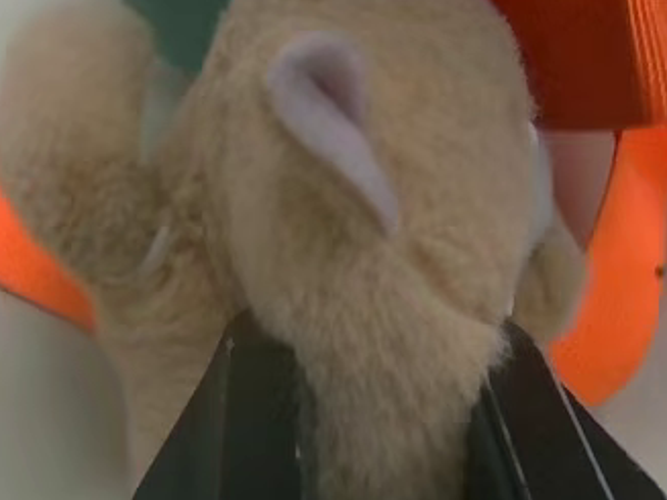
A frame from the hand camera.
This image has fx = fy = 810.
Report the depth value at the tan plush cat charm at pixel 329,241. (in inches) Roughly is fine.
Answer: 3 inches
Report the depth value at the spot at pixel 474,298. (in inches) Roughly is fine.
Answer: 3 inches
Report the depth value at the spot at pixel 233,274. (in inches) Roughly is fine.
Answer: 3 inches
Report the depth value at the spot at pixel 139,115. (in inches) Roughly is fine.
Answer: 4 inches
Report the depth value at the spot at pixel 435,347. (in inches) Roughly is fine.
Answer: 3 inches
Report the depth value at the spot at pixel 190,280. (in inches) Roughly is fine.
Answer: 4 inches
